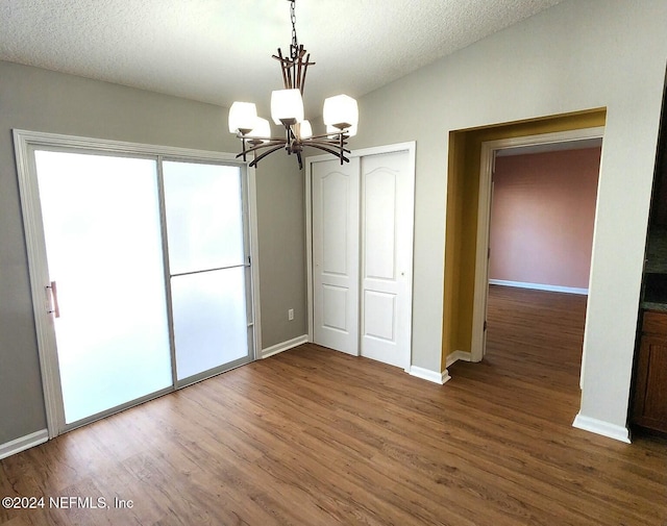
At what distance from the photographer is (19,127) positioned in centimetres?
234

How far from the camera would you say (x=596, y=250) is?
97.4 inches

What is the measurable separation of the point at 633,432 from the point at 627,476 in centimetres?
53

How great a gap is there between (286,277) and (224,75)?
2106 millimetres

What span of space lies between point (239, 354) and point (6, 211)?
7.37ft

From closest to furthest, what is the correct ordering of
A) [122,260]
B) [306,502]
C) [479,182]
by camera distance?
[306,502] → [122,260] → [479,182]

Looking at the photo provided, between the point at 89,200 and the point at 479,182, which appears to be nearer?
the point at 89,200

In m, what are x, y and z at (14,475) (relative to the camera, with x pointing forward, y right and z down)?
(2.23, -1.95, 1.30)

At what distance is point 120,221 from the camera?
2.85 metres

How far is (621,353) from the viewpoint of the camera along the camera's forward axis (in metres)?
2.43

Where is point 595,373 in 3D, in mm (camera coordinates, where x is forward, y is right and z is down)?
(2539, 1826, 770)

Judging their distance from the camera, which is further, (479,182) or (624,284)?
(479,182)

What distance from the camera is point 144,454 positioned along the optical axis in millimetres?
2398

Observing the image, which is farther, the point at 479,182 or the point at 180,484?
the point at 479,182

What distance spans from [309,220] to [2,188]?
8.64 feet

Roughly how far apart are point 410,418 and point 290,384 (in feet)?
3.76

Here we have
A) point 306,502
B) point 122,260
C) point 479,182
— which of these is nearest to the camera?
point 306,502

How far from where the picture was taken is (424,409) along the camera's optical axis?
2.90m

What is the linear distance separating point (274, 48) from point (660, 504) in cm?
359

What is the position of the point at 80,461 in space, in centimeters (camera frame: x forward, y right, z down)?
(235, -163, 128)

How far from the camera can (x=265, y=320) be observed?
397cm

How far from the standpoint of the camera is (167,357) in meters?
3.24

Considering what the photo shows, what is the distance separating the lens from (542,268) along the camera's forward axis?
7.04m
